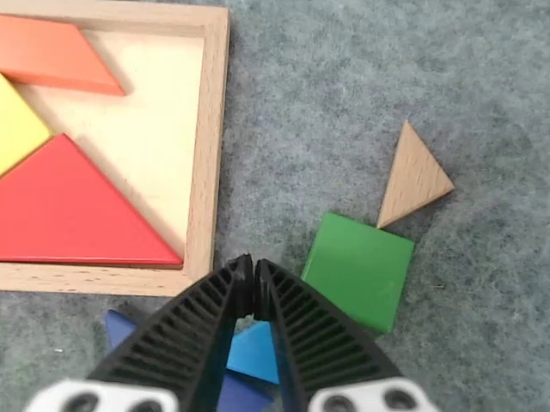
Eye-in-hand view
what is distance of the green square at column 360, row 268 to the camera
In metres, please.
Approx. 0.14 metres
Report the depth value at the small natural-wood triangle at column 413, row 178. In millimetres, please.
Approx. 158 millimetres
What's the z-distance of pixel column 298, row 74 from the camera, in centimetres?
Approx. 17 centimetres
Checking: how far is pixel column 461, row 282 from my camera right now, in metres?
Approx. 0.15 metres
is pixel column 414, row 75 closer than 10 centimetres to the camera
No
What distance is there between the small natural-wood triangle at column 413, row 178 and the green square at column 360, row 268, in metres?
Approx. 0.04 metres
